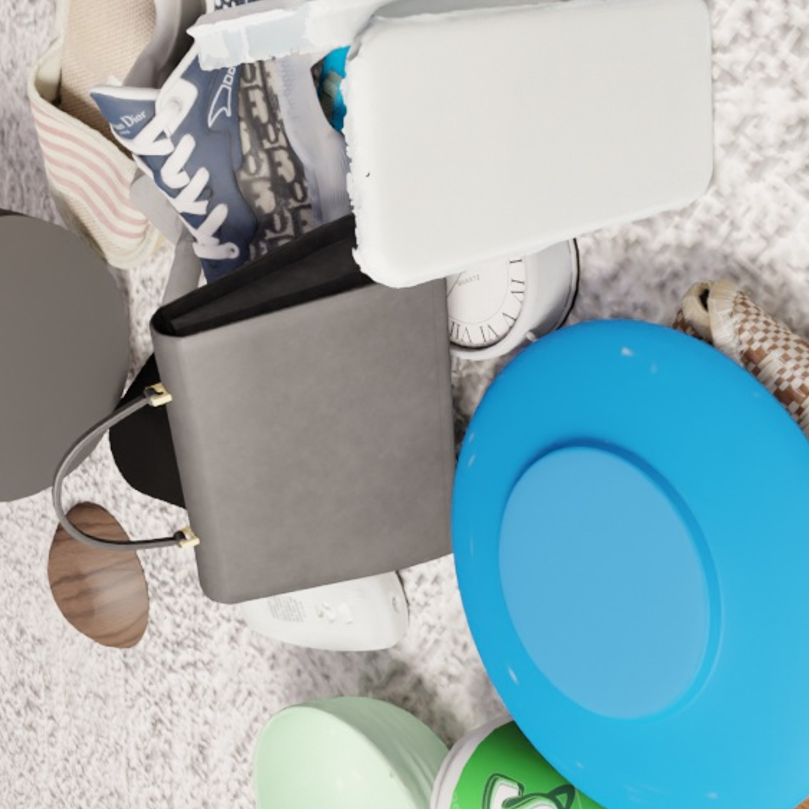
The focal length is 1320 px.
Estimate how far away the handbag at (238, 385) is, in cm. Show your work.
Edges: (57, 469), (454, 469)
Physical size parallel to the image plane ≈ 19.6 cm
Apparent size = 454 − 57 = 397 px
Distance from the camera = focal length × physical size / apparent size = 1320 × 19.6 / 397 = 65.2 cm
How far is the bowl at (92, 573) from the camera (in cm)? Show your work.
Edges: (68, 511), (139, 641)
Physical size parallel to the image plane ≈ 11.5 cm
Apparent size = √((139 − 68)² + (641 − 511)²) = 148 px
Distance from the camera = focal length × physical size / apparent size = 1320 × 11.5 / 148 = 102.6 cm
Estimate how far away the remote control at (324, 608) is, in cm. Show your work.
Edges: (250, 627), (406, 596)
Physical size parallel to the image plane ≈ 9.6 cm
Apparent size = √((406 − 250)² + (627 − 596)²) = 159 px
Distance from the camera = focal length × physical size / apparent size = 1320 × 9.6 / 159 = 79.7 cm
